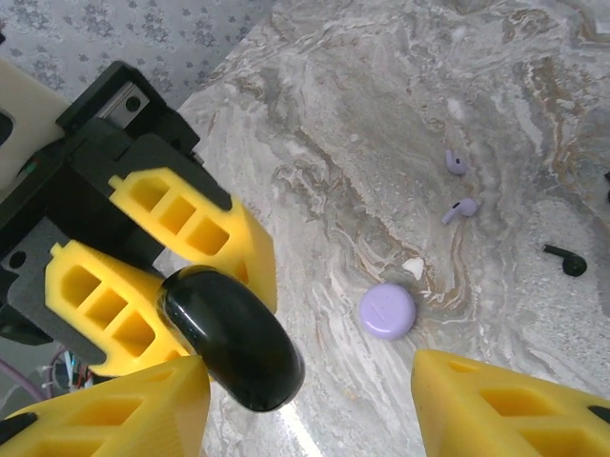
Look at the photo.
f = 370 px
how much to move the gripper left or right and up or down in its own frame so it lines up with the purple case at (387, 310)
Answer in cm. You'd move 6.9 cm right and 12.7 cm down.
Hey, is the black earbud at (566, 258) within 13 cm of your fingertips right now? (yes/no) no
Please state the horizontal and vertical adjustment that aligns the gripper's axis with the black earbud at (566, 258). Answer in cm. It's 19.8 cm right and 6.8 cm down.
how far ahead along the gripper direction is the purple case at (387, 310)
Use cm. Roughly 18.8 cm.
